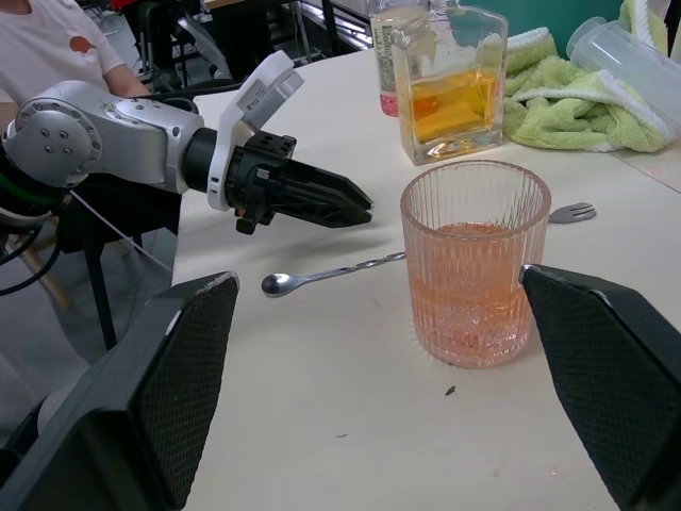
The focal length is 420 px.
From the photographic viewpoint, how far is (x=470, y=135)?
39.6 centimetres

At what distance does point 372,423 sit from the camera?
21.6 cm

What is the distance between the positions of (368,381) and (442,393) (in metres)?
0.04

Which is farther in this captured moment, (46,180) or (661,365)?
(46,180)

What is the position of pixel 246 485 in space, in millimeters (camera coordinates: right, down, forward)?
(-46, 113, 200)

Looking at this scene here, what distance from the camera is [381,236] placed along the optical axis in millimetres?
330

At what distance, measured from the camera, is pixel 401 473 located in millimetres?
195

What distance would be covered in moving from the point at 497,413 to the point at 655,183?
24.5 cm

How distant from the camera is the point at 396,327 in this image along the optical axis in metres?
0.26

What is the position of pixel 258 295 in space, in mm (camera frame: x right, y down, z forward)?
(-60, 31, 301)

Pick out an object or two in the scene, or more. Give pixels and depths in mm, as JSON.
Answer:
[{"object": "person", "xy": [44, 43], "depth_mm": 998}]

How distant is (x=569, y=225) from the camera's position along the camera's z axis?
0.30m

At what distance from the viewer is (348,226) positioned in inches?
12.67

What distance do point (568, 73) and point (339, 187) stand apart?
28.1 centimetres

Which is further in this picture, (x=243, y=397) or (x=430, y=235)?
(x=243, y=397)

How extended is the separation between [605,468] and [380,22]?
466 millimetres

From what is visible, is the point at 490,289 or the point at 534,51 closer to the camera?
the point at 490,289

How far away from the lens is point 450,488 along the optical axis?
0.612ft
